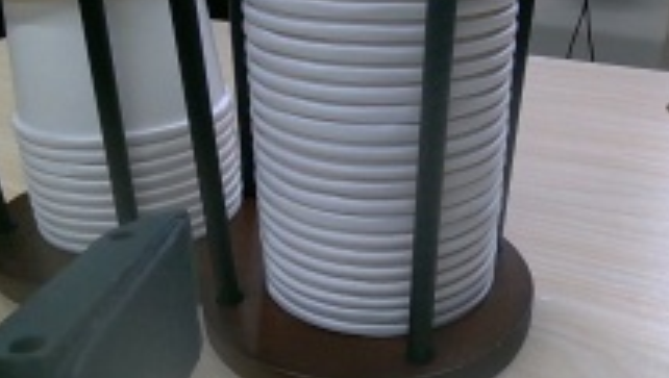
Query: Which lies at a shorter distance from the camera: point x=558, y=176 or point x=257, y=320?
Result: point x=257, y=320
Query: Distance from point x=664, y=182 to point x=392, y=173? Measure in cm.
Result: 19.4 cm
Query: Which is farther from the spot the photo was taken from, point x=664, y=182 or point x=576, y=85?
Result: point x=576, y=85
